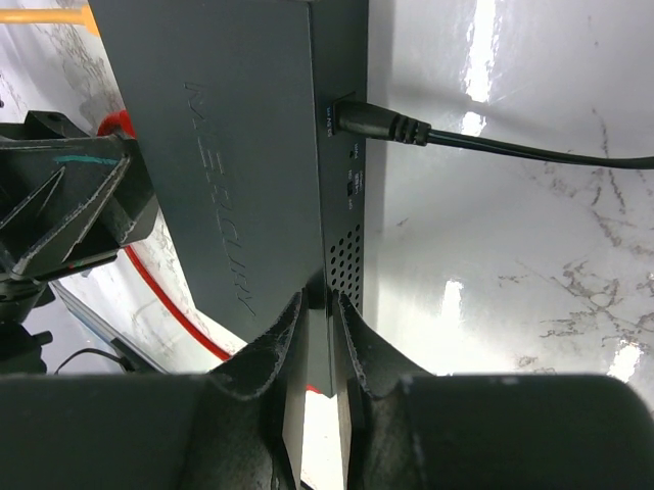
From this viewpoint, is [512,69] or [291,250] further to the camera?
[291,250]

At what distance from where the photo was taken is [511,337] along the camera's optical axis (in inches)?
5.25

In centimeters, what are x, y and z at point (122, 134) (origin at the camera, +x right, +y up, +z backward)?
(-11.2, 6.2, -21.9)

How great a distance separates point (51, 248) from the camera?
190 mm

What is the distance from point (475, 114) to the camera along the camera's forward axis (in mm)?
103

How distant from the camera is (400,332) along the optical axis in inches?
6.64

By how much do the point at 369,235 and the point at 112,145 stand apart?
11.8 centimetres

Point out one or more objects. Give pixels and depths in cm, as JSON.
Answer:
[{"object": "black power lead", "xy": [388, 124], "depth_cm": 10.1}]

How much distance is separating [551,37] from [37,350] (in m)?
0.355

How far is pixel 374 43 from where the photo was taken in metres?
0.109

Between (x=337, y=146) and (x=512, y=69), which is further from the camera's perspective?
(x=337, y=146)

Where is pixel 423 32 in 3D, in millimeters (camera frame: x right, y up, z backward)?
(25, 54, -100)

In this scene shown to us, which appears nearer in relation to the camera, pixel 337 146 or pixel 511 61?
pixel 511 61

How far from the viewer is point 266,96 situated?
0.110 metres

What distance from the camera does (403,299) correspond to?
0.516 ft

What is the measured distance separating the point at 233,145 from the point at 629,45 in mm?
105

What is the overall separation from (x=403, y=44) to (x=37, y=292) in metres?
0.280

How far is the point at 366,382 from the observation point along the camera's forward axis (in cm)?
7.0
